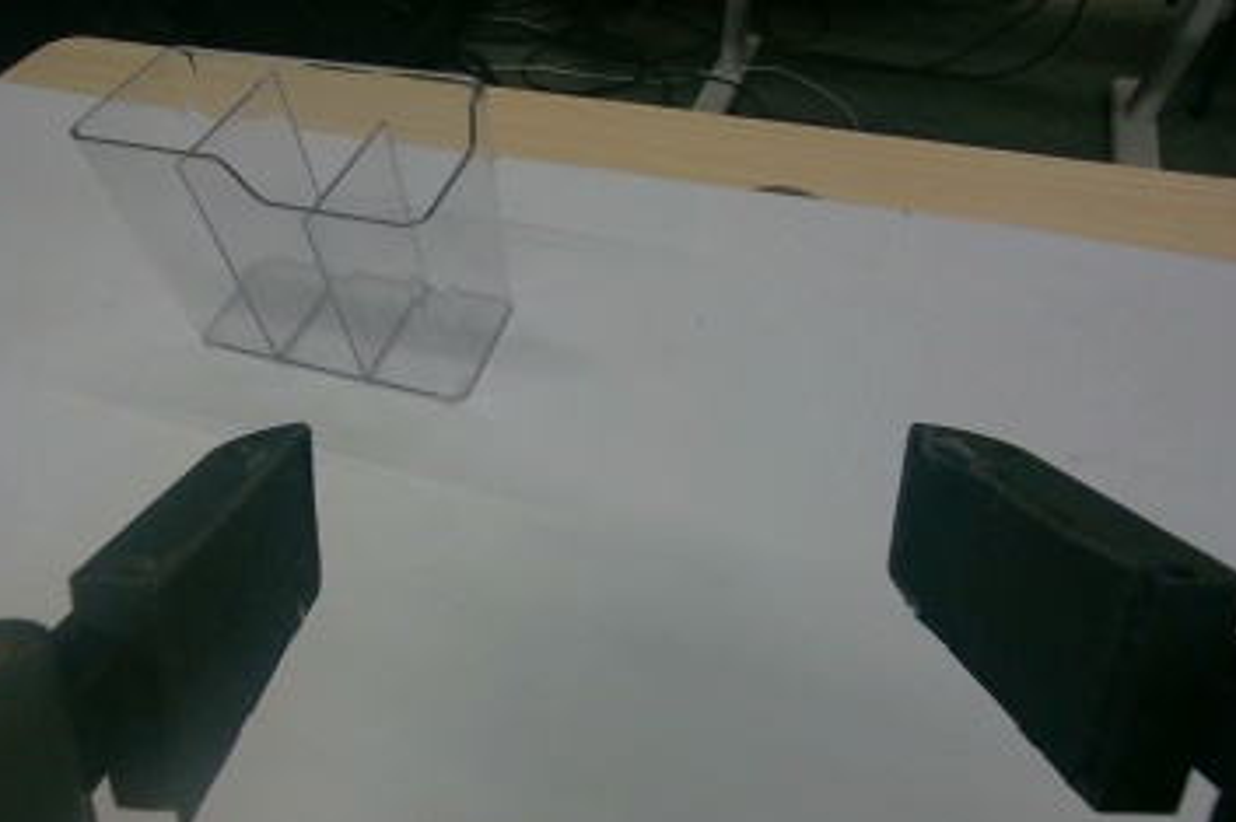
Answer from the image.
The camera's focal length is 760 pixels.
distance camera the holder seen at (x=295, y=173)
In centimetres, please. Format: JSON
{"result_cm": 29.2}
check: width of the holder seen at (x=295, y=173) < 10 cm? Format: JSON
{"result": false}
